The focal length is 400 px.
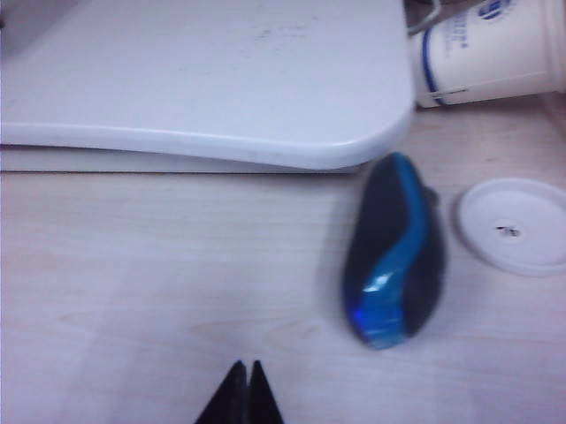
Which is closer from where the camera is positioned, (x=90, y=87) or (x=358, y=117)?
(x=358, y=117)

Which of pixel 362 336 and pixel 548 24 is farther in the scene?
pixel 548 24

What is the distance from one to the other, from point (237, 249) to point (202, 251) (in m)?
0.02

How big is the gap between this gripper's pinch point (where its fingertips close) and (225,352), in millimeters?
112

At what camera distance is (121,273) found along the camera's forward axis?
23.9 cm

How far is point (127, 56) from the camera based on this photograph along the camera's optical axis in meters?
0.31

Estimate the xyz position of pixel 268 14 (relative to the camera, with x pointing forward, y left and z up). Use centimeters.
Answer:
(33.2, 1.6, 16.1)

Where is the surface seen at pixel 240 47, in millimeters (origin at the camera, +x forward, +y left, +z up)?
(300, 35, 122)

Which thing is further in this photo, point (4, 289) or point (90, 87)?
point (90, 87)

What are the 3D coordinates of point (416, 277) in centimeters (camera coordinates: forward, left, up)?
(16.5, -5.3, -2.7)

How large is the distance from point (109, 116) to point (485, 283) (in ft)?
0.80

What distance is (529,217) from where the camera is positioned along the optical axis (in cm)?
23.3

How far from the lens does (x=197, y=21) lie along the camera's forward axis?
336 mm

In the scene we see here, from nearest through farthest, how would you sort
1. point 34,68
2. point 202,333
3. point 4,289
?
point 202,333, point 4,289, point 34,68

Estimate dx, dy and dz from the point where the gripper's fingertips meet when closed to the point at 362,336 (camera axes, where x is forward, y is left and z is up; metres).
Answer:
(0.078, -0.041, -0.017)

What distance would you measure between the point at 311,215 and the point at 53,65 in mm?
232

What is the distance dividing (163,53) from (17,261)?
0.18 m

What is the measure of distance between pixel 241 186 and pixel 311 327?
114 mm

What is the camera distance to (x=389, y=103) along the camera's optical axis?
0.23 m

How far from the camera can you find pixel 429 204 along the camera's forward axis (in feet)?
0.61

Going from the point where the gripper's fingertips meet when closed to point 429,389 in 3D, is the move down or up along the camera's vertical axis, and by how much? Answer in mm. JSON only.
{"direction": "down", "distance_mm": 42}

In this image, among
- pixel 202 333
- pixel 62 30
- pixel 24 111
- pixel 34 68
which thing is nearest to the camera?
pixel 202 333

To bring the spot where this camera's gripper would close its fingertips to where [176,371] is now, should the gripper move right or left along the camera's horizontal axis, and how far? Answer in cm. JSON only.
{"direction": "left", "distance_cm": 4.5}

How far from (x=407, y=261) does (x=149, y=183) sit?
0.644 ft

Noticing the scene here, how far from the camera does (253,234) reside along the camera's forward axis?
249 millimetres

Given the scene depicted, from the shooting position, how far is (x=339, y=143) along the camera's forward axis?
0.706 feet

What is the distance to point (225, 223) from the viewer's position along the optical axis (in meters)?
0.26
